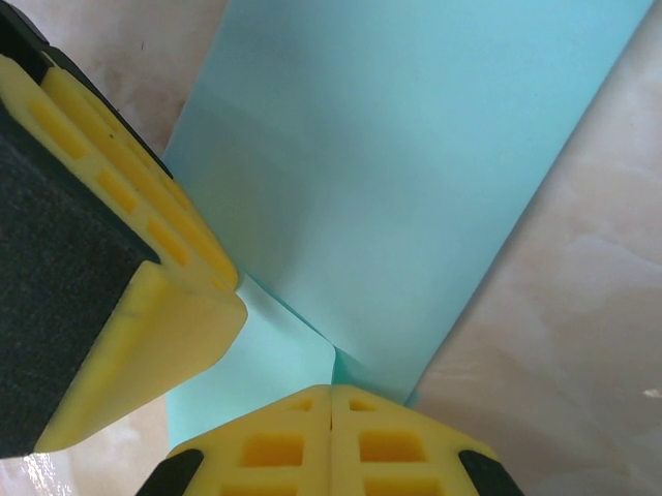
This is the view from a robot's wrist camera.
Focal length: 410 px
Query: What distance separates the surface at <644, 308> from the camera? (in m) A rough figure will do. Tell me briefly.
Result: Measured from the camera, the surface at <644, 308> is 0.07 m away.
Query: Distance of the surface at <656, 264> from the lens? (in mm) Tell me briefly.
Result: The surface at <656, 264> sits 72 mm from the camera.
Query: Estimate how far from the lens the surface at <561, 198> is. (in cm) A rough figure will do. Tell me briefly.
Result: Seen from the camera, the surface at <561, 198> lies at a depth of 8 cm.
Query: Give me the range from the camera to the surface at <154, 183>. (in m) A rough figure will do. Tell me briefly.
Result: From the viewpoint of this photo, the surface at <154, 183> is 0.08 m away.
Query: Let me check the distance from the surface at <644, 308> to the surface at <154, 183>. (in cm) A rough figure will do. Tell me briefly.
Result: From the surface at <644, 308> to the surface at <154, 183> it is 10 cm.
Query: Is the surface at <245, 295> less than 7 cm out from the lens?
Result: No.
